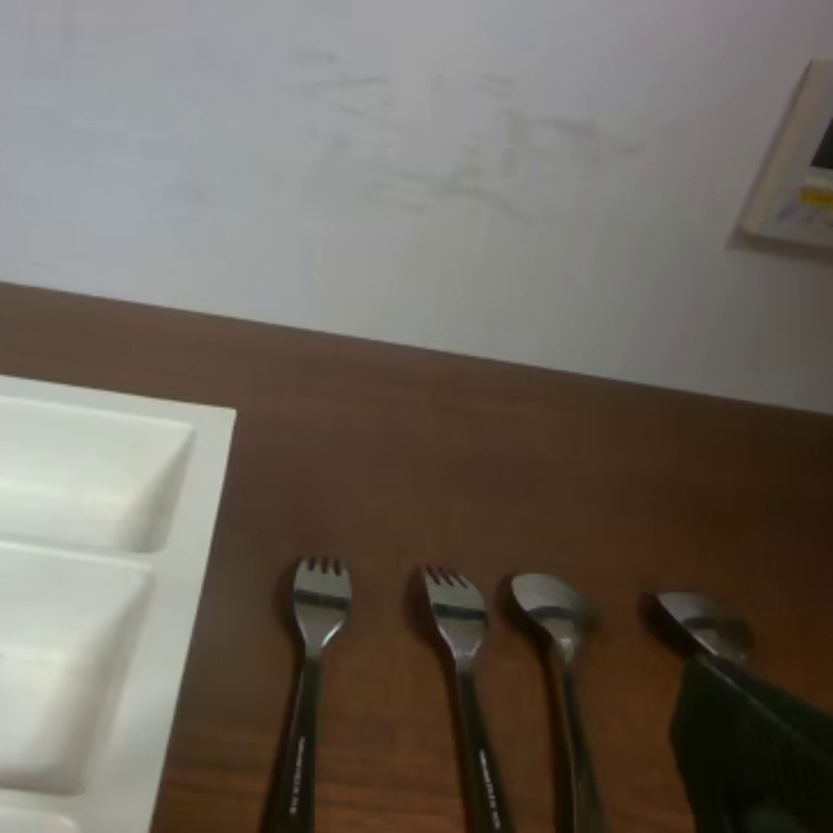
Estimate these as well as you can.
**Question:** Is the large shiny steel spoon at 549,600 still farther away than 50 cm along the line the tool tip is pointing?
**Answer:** No

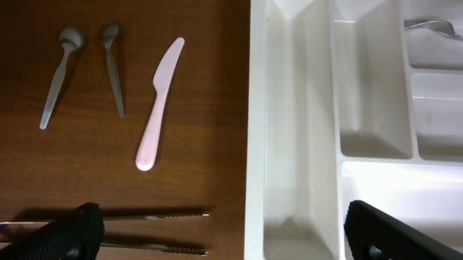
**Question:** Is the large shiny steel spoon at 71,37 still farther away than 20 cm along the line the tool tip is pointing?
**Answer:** Yes

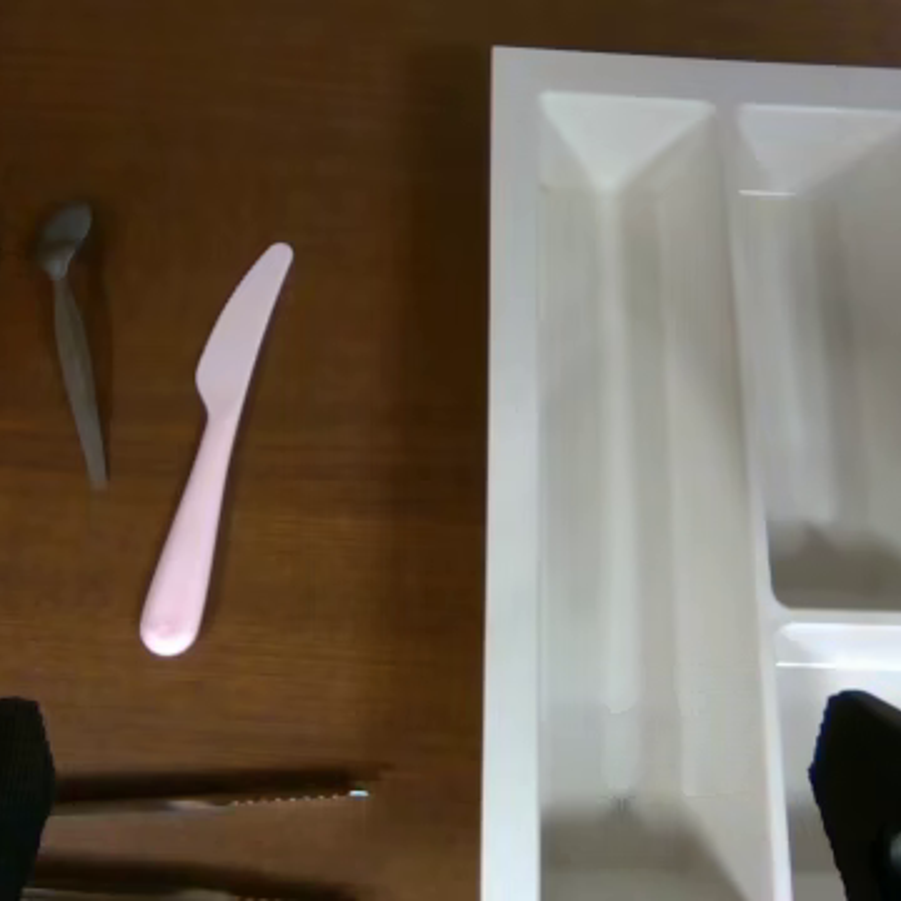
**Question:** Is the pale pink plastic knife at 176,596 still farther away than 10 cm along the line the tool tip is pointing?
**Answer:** Yes

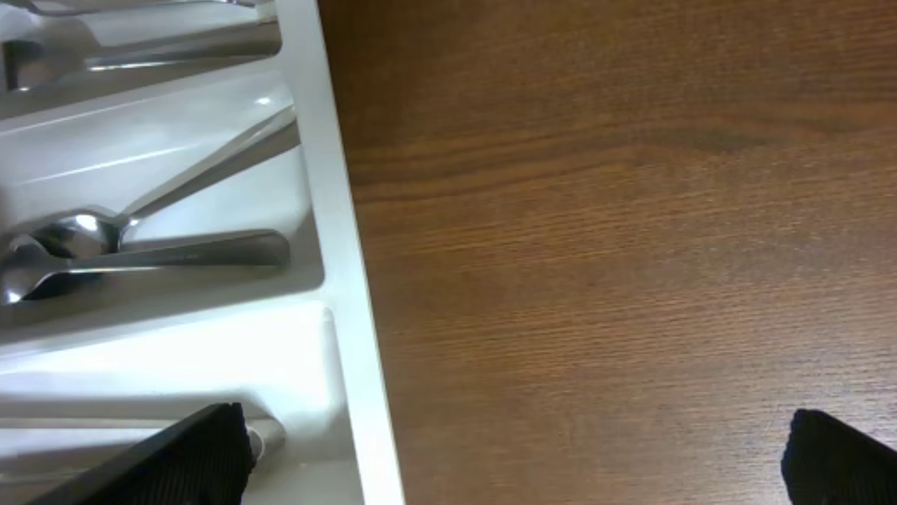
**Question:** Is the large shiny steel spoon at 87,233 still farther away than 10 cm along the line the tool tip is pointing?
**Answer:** Yes

